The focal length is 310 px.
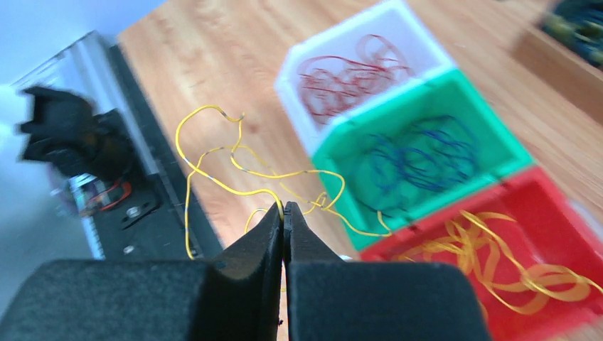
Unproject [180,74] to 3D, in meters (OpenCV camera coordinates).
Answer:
(-0.194, -0.155, 0.502)

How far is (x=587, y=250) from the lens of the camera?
9.75 inches

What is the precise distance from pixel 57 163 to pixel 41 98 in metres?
0.074

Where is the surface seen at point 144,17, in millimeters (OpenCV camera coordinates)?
(-289, -284, 569)

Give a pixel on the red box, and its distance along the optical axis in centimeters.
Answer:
(555, 214), 26.2 centimeters

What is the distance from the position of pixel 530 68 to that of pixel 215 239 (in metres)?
0.450

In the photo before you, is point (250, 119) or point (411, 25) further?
point (250, 119)

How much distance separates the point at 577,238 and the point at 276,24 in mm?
463

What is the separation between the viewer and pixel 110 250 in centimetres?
41.9

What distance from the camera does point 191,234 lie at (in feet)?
1.343

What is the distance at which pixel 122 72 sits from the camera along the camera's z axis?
0.551 meters

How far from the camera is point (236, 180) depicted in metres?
0.416

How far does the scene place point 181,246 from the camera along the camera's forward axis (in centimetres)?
40.4

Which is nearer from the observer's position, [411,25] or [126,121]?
[411,25]

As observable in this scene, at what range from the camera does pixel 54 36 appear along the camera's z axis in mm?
563

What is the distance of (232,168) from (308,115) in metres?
0.130

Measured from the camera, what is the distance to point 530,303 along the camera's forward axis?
27.8cm

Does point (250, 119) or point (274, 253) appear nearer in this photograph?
point (274, 253)
